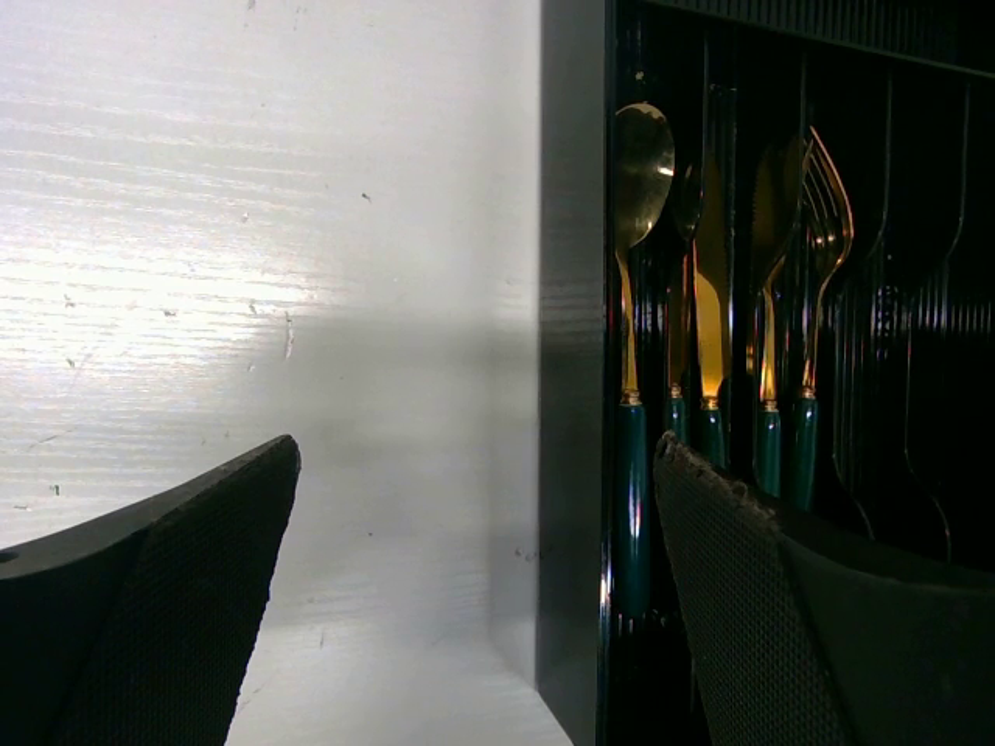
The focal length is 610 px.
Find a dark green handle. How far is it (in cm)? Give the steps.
Location: (633, 571)
Edges: (631, 404), (631, 617)
Apparent size = 617 - 404 = 213 px
True size ≈ 8.0 cm
Distance = focal length * true size / apparent size = 610 * 8.0 / 213 = 22.9 cm
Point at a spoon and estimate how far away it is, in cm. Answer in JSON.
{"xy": [644, 140], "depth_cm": 20.0}
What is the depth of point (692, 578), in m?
0.114
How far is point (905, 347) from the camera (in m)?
0.281
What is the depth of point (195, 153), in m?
0.189
